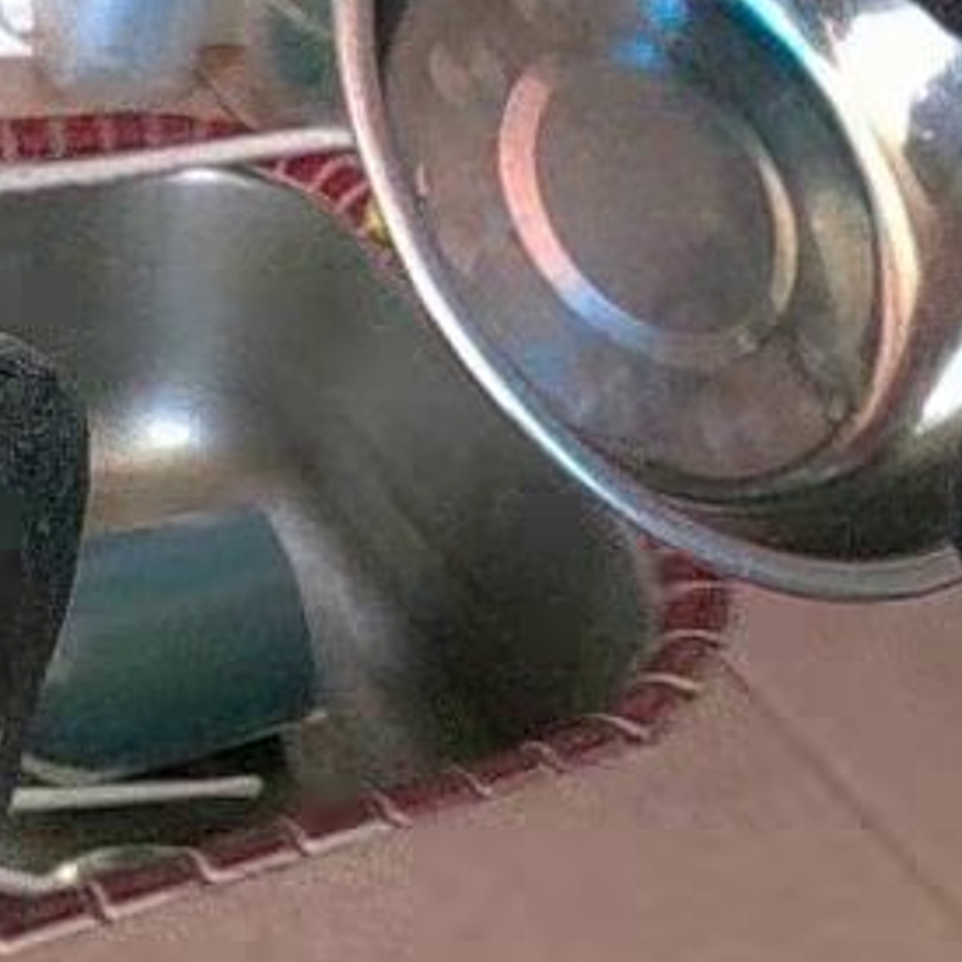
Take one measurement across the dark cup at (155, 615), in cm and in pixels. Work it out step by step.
Physical size ≈ 7.7 cm
Edges: (139, 528), (183, 765)
Apparent size = √((183 - 139)² + (765 - 528)²) = 241 px
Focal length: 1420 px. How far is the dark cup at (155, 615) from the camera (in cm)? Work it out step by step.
Depth = focal length × physical size / apparent size = 1420 × 7.7 / 241 = 45.4 cm
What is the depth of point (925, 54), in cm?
25.3
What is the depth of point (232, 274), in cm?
55.7
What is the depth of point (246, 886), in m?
0.258
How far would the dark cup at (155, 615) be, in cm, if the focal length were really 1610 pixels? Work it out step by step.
Depth = focal length × physical size / apparent size = 1610 × 7.7 / 241 = 51.4 cm
